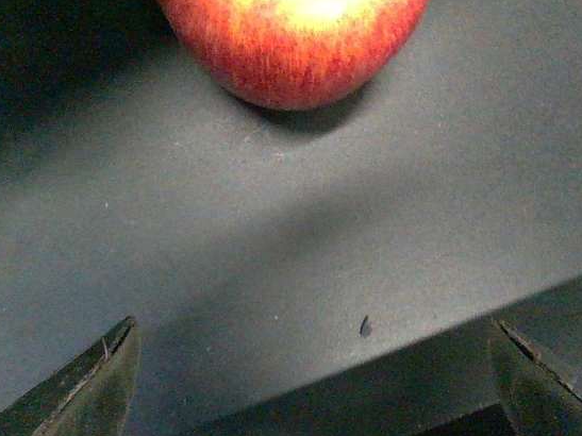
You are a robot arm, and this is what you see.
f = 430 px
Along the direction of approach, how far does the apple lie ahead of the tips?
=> about 0.030 m
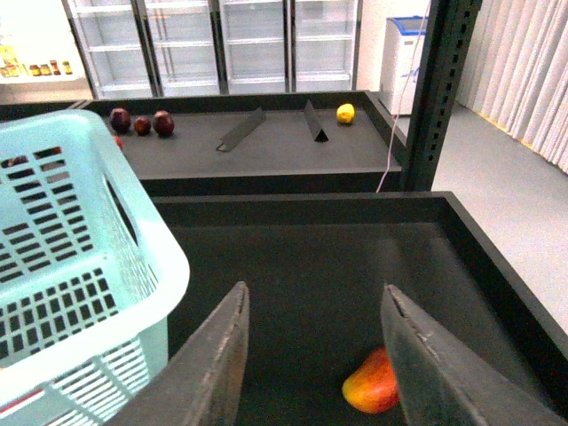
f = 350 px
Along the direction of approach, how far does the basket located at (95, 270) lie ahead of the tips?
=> about 0.271 m
